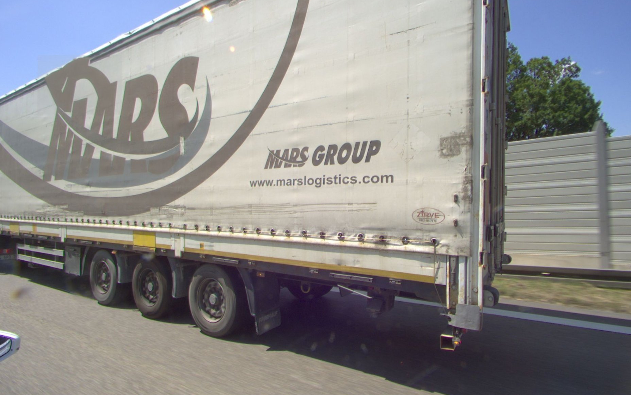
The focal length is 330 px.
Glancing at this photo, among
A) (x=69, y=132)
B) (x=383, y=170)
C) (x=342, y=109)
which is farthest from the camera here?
(x=69, y=132)

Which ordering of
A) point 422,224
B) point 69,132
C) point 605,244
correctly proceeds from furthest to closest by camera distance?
point 605,244 → point 69,132 → point 422,224

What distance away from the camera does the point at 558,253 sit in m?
7.33

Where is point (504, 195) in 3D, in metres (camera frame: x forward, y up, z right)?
(2.32, 0.02, 1.31)

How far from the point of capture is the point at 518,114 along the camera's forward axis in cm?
236

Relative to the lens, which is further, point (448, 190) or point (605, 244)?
point (605, 244)

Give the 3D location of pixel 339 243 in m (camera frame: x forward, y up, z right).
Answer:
(2.99, -0.40, 0.21)

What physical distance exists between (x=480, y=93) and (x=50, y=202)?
7.39 metres

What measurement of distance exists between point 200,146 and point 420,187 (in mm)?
2653

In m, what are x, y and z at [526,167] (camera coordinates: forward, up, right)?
(2.21, 0.19, 1.39)

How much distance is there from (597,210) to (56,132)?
1083cm

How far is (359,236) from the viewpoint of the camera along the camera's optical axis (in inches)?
114

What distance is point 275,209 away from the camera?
3383 mm

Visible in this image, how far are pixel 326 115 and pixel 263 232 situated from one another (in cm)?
132

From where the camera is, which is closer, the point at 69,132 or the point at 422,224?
the point at 422,224

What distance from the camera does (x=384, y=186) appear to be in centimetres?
279

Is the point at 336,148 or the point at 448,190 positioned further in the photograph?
the point at 336,148

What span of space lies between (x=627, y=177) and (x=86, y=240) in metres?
10.2

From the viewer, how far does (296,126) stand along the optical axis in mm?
3276

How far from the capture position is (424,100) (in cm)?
262

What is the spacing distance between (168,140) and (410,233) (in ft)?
10.9

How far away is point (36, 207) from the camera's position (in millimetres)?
6674

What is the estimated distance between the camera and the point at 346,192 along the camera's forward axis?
117 inches
